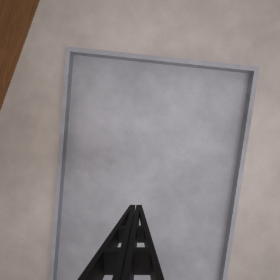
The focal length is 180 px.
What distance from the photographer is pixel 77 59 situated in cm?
18.4

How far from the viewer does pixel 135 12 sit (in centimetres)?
18.1

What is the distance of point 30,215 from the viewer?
20.3 centimetres

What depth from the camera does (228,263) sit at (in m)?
0.18

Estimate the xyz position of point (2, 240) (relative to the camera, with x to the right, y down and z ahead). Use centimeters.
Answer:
(-15.5, 11.3, 20.7)

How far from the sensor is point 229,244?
18.2 cm

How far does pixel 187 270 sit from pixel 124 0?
0.959 feet

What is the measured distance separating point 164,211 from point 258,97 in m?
0.15

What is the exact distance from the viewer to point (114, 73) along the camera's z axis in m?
0.18

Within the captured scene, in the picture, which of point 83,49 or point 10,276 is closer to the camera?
point 83,49

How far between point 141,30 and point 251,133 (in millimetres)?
155

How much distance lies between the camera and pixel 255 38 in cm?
17.7

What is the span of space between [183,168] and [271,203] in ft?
0.34

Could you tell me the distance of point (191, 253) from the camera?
0.634 ft

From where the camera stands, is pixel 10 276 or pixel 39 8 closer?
pixel 39 8

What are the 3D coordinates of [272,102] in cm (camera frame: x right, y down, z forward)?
(13.7, -3.9, 18.0)
